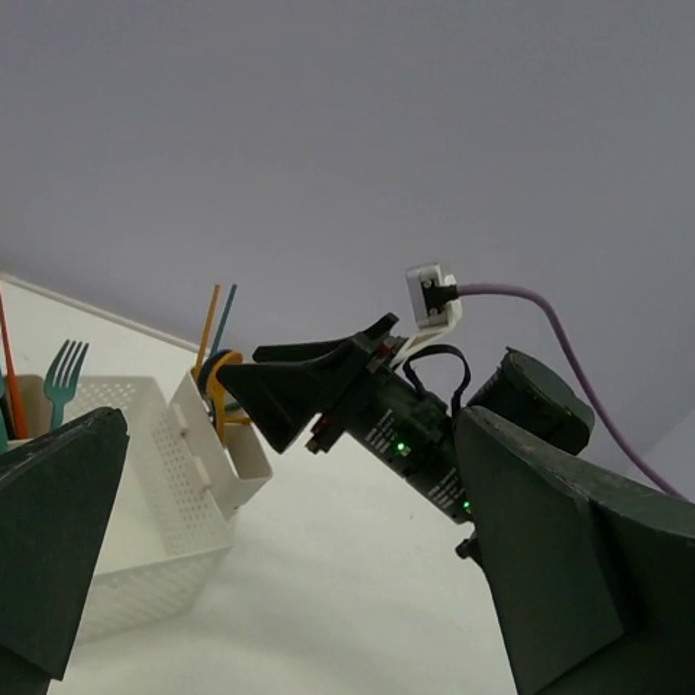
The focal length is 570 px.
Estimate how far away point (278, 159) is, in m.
0.682
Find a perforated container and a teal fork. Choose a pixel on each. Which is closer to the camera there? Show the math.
Perforated container: at (170, 535), depth ≈ 51.8 cm
Teal fork: at (61, 382), depth ≈ 38.8 cm
Compare the depths: 38.8 < 51.8
Answer: teal fork
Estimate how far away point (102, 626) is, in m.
0.428
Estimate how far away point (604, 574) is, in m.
0.074
